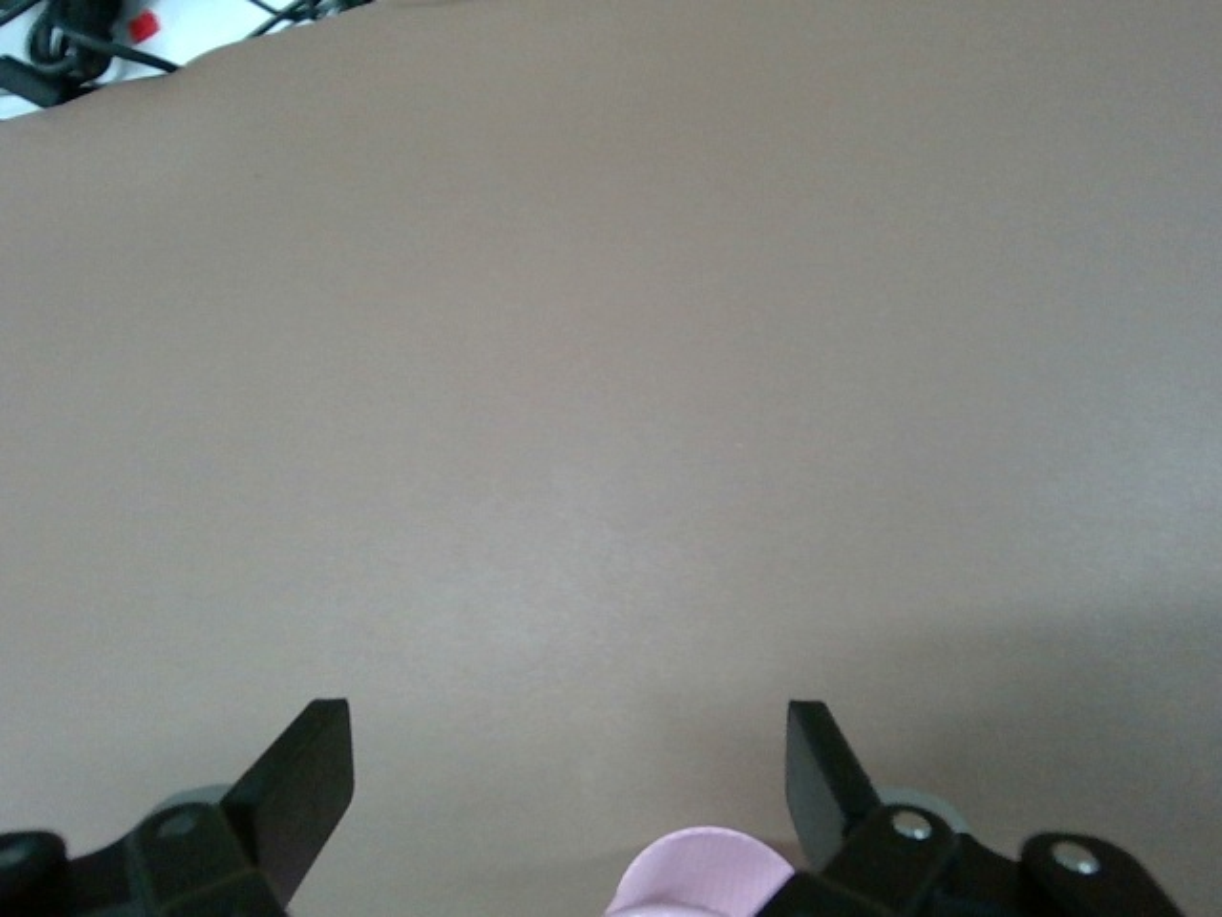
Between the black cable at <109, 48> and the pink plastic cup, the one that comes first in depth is the pink plastic cup.
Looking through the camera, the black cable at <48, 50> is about 44.8 cm away.
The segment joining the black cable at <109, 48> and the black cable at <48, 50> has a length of 5.4 cm.
